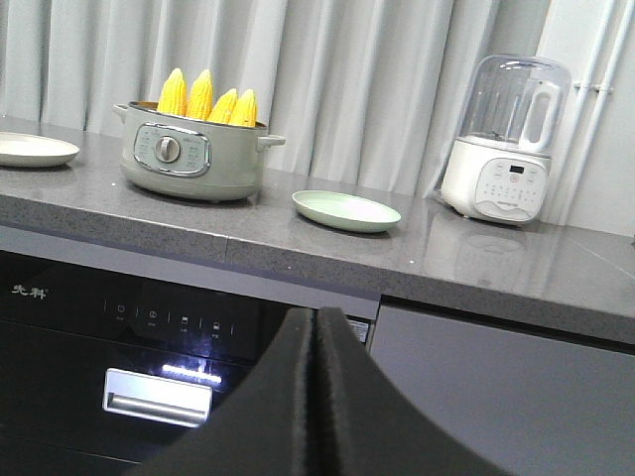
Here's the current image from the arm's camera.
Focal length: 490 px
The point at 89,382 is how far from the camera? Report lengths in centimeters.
75.9 cm
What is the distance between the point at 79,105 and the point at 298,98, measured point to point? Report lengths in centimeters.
57.1 cm
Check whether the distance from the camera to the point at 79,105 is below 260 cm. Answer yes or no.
Yes
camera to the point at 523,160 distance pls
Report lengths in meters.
1.055 m
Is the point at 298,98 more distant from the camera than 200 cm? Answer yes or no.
No
